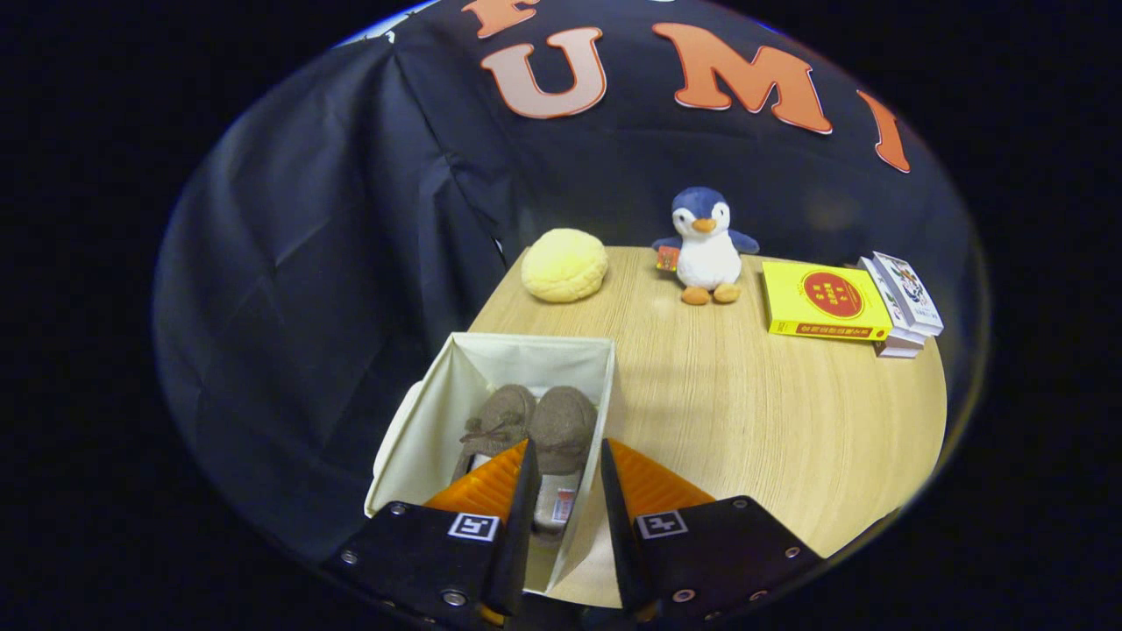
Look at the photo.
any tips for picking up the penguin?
Grip it gently around the body, since it looks like a soft plush that will squash.
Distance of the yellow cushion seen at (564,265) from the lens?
Approx. 18.8 inches.
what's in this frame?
A gripper with orange fingers is over a wooden table holding a bin with brown shoes in it, a yellow plush, a penguin toy and some books, with dark fabric behind.
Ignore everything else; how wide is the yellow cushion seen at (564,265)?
Approx. 6.1 inches.
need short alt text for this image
Wrist-camera view of a gripper facing a tabletop with assorted objects against a black backdrop.
